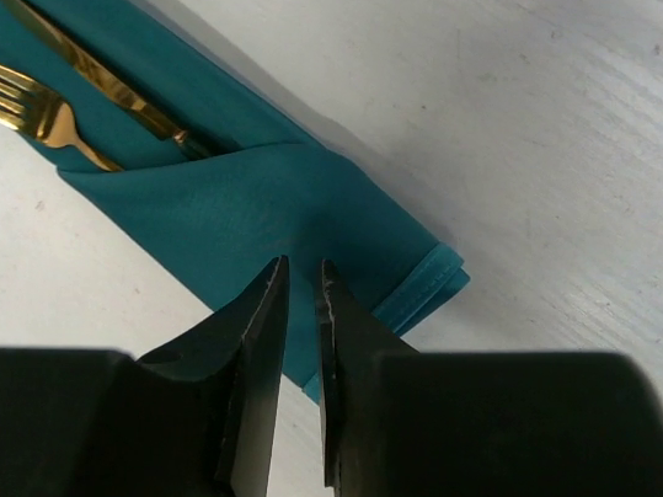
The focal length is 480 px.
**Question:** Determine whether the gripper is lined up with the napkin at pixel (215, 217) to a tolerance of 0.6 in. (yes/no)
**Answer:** No.

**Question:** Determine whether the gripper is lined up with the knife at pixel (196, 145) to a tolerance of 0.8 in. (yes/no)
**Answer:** No.

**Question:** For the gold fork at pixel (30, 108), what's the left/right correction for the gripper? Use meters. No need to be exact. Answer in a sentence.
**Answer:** Seen from the wrist camera, the gold fork at pixel (30, 108) is offset from the fingertips by 0.12 m left.

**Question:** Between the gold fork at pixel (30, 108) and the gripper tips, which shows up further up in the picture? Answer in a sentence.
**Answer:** The gold fork at pixel (30, 108) is further up in the picture.

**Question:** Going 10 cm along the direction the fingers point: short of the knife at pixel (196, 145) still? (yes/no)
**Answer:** No.

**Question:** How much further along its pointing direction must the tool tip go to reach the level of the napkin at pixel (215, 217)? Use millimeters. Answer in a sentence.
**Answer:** Looking down the gripper's axis, the fingertips are behind the napkin at pixel (215, 217) by 35 mm.

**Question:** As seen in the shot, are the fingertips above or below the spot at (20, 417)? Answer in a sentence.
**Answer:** In the shot, the fingertips are above the spot at (20, 417).

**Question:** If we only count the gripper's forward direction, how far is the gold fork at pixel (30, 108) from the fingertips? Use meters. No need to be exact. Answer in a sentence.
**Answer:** Along where the gripper points, the separation between its tips and the gold fork at pixel (30, 108) is 0.08 m.

